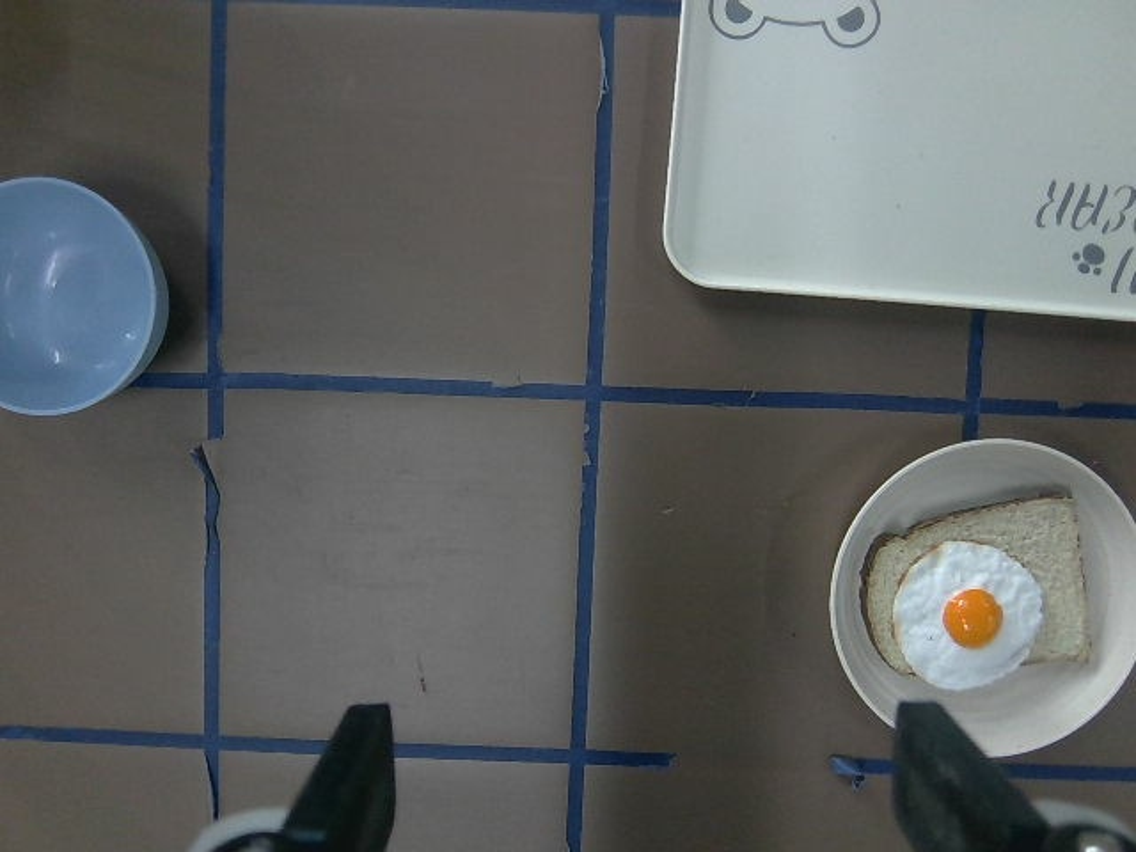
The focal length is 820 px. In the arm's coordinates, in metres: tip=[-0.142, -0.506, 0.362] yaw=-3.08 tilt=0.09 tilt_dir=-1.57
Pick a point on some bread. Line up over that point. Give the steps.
Bread: at (1035, 531)
Going straight down, the gripper lands at: (594, 505)
Error right in the picture ≈ 0.271 m
Error up in the picture ≈ -0.019 m
Picture right, in the arm's axes = (cos(yaw), sin(yaw)) = (cos(-3.08), sin(-3.08)) = (-0.998, -0.062)
Picture up, in the arm's axes = (-sin(yaw), cos(yaw)) = (0.062, -0.998)
Move = error right · picture right + error up · picture up = 0.271 · (-0.998, -0.062) + (-0.019) · (0.062, -0.998) = (-0.272, 0.002) m
Target = tip + move = (-0.142, -0.506) + (-0.272, 0.002) = (-0.414, -0.504) m
Length of the move = √((-0.272)² + 0.002²) = 0.272 m
Lined up before the move (within 0.02 m)? 0.272 ≥ 0.02, so no
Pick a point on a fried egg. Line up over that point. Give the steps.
Fried egg: at (968, 602)
Going straight down, the gripper lands at: (594, 505)
Error right in the picture ≈ 0.225 m
Error up in the picture ≈ -0.059 m
Picture right, in the arm's axes = (cos(yaw), sin(yaw)) = (cos(-3.08), sin(-3.08)) = (-0.998, -0.062)
Picture up, in the arm's axes = (-sin(yaw), cos(yaw)) = (0.062, -0.998)
Move = error right · picture right + error up · picture up = 0.225 · (-0.998, -0.062) + (-0.059) · (0.062, -0.998) = (-0.228, 0.045) m
Target = tip + move = (-0.142, -0.506) + (-0.228, 0.045) = (-0.370, -0.461) m
Length of the move = √((-0.228)² + 0.045²) = 0.232 m
Lined up before the move (within 0.02 m)? 0.232 ≥ 0.02, so no
